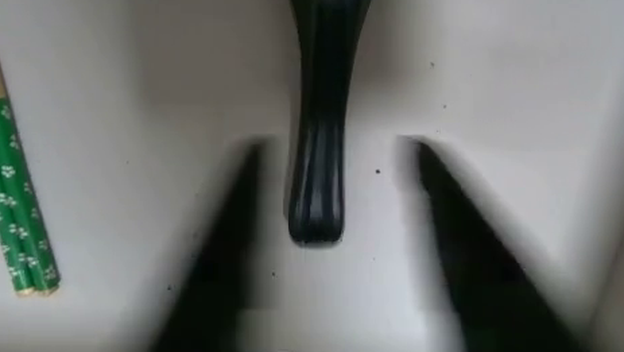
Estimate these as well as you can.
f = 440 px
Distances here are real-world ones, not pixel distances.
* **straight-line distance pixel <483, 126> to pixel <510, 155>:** 2.1 centimeters
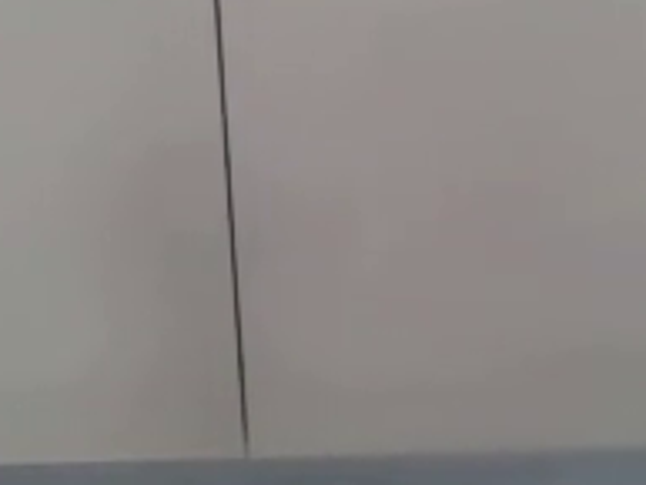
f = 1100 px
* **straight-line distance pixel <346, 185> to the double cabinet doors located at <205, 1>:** 15.1 centimeters
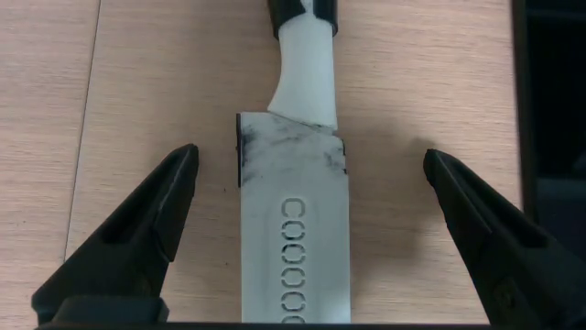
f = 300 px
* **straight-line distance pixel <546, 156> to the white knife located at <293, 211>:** 12.8 centimeters
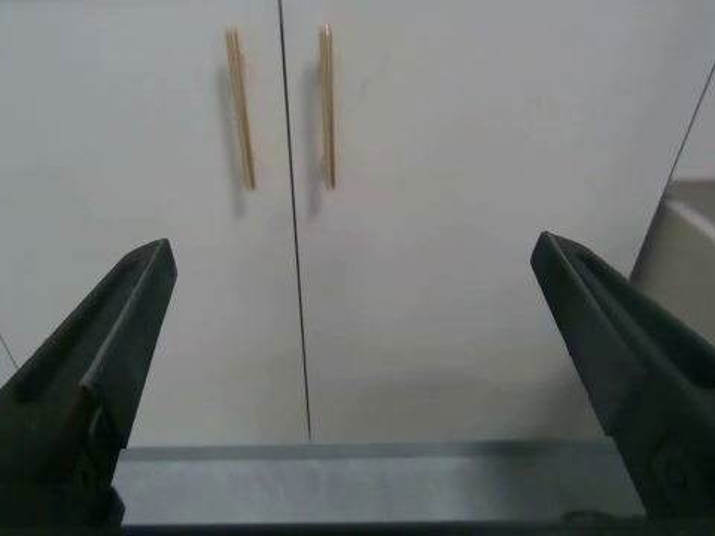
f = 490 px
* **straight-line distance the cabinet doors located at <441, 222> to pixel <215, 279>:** 25.9 centimeters
